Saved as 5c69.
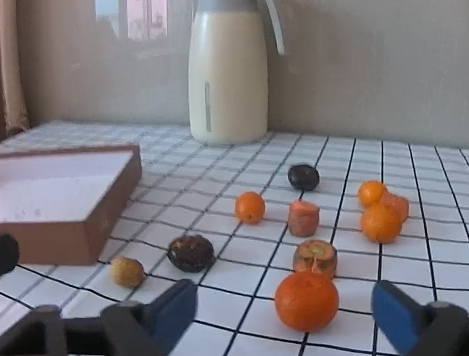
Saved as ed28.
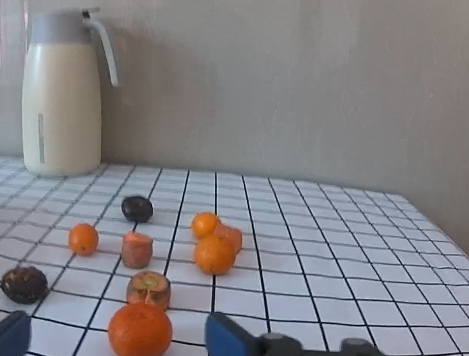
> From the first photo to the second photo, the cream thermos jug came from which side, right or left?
Right.
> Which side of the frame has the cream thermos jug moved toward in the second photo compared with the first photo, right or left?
Left.
